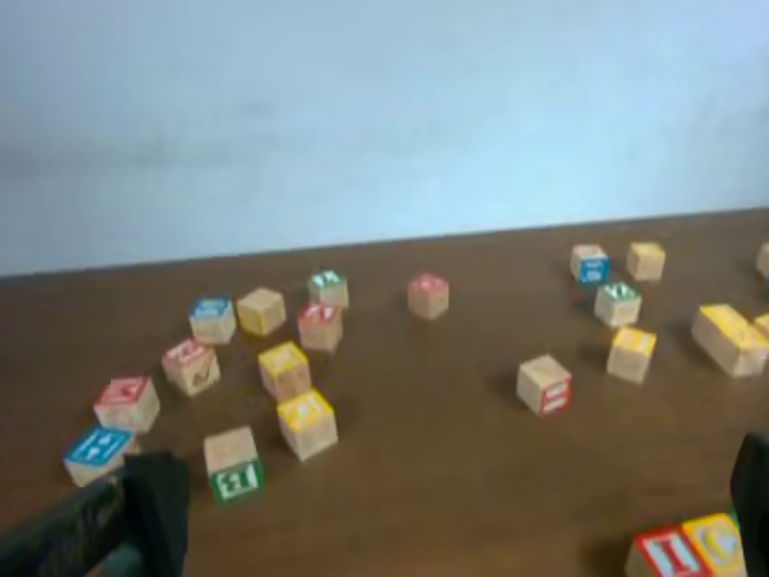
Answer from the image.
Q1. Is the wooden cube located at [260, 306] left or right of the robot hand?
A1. Left.

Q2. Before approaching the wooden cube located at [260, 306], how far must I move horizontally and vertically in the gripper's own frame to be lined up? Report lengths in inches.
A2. 6.7 inches to the left, 6.0 inches down.

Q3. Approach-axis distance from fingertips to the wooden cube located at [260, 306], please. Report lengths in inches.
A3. 13.9 inches.

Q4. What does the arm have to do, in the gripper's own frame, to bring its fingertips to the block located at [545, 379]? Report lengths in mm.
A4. 77 millimetres to the right, 164 millimetres down, 257 millimetres forward.

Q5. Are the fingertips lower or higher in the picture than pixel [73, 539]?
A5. Higher.

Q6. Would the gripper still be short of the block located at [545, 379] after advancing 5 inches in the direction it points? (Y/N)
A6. Y.

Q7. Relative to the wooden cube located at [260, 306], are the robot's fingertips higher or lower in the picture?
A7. Lower.

